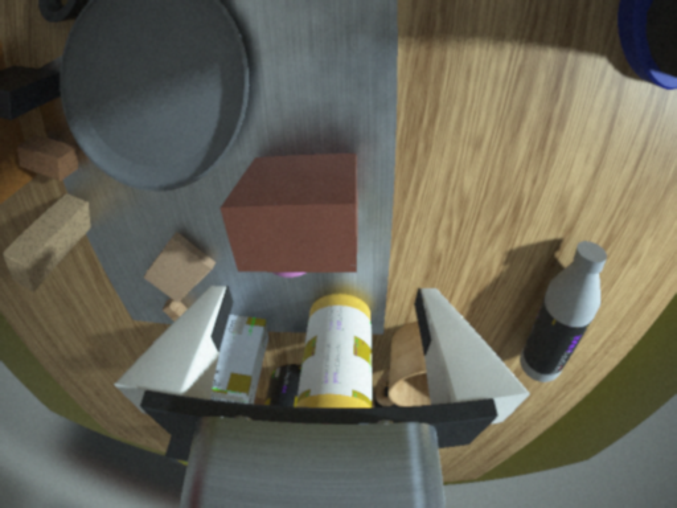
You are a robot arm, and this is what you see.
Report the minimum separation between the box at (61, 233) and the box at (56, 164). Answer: 3 centimetres
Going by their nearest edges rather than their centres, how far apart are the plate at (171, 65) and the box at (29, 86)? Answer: 1 centimetre
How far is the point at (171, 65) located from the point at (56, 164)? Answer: 14 centimetres
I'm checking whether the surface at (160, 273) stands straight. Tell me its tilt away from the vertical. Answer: 90 deg
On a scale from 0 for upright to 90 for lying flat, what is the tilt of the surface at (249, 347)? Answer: 0 deg
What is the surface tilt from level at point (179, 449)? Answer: 90 deg
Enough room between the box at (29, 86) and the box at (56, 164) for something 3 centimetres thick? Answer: yes
